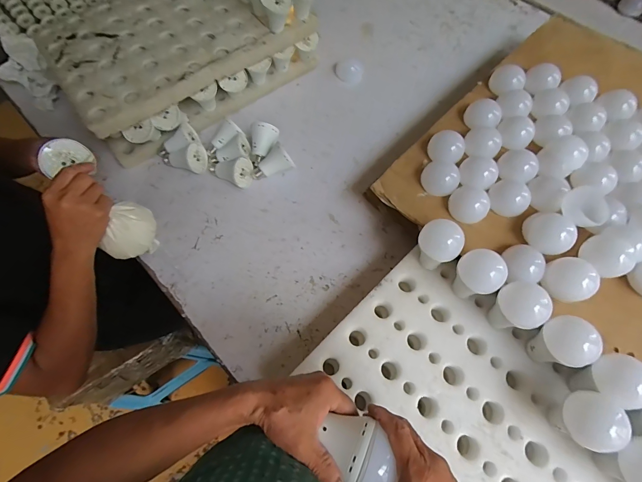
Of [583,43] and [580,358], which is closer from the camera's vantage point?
[580,358]

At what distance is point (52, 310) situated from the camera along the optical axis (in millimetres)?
457

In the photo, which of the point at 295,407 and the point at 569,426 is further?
the point at 569,426

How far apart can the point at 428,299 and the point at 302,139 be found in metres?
0.467

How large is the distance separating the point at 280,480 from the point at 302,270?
35.3 cm

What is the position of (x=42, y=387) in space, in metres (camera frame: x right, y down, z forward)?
(-0.388, 0.204, 0.453)

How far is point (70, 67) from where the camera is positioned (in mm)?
737

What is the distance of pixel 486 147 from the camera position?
0.600 meters

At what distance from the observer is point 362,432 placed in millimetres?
313

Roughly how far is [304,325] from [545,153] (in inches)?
21.23

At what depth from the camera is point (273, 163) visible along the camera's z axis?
0.725m

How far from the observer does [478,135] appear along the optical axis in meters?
0.613

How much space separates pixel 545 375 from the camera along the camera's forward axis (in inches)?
19.13

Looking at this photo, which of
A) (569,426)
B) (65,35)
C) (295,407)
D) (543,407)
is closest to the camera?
(295,407)

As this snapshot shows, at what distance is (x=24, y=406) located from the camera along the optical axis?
1.413 meters

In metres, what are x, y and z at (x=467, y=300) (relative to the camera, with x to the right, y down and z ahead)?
(0.243, 0.098, 0.537)

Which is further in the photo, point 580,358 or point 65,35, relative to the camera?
point 65,35

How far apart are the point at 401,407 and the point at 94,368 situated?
751 millimetres

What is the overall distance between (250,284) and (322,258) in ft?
0.494

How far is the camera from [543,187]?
1.851ft

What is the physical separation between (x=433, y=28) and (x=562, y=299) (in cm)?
84.5

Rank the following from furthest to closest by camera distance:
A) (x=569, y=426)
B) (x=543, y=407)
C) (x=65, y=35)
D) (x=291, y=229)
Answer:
(x=65, y=35), (x=291, y=229), (x=543, y=407), (x=569, y=426)

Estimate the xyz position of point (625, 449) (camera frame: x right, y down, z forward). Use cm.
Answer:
(35.8, 24.5, 38.3)
